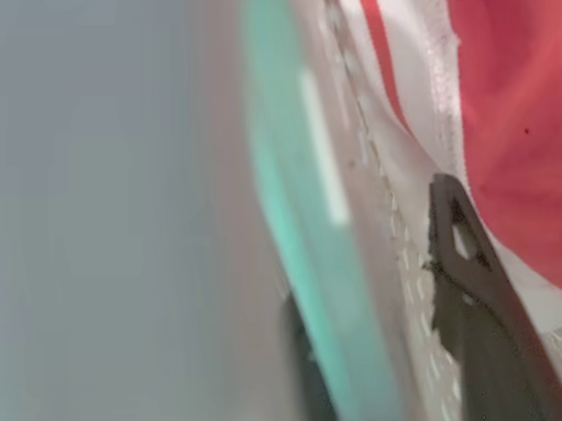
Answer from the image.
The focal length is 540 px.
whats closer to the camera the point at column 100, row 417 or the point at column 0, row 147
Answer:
The point at column 0, row 147.
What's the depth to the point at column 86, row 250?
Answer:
Approximately 27.9 cm.
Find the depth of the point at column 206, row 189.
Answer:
Approximately 25.4 cm.
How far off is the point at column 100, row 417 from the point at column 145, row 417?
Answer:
Approximately 2.3 cm.
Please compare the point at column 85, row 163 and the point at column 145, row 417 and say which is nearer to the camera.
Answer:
The point at column 85, row 163.
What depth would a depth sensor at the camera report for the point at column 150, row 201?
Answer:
Approximately 26.3 cm.
